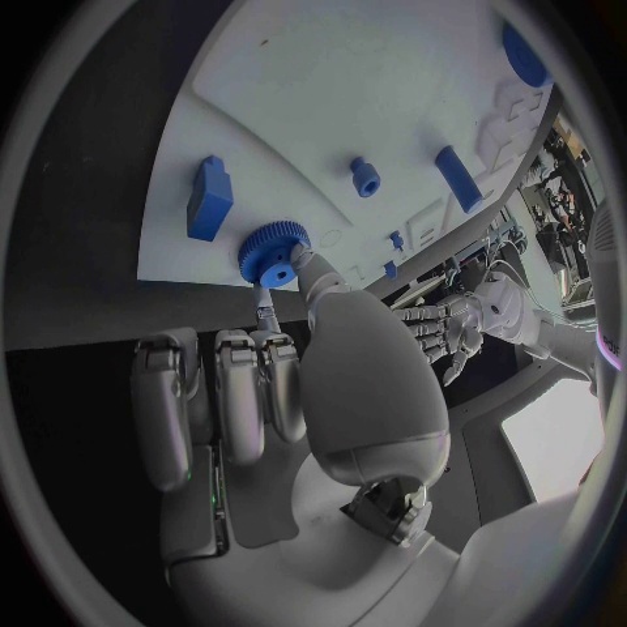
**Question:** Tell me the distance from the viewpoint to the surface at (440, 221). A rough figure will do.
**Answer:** Looks like 20 centimeters.

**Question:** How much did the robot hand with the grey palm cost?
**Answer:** Can't tell from the photo.

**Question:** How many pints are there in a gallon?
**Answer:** Eight pints

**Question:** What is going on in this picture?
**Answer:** A robot hand is holding a blue gear-like part over a pale board with other blue parts on it, while a second robot hand rests nearby.

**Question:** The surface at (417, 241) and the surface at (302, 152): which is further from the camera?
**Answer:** The surface at (417, 241), it's more distant.

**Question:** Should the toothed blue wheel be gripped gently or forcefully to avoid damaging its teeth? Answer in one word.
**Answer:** Gently

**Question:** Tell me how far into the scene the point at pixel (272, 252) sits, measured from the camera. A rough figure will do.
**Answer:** It's about 12 centimeters away.

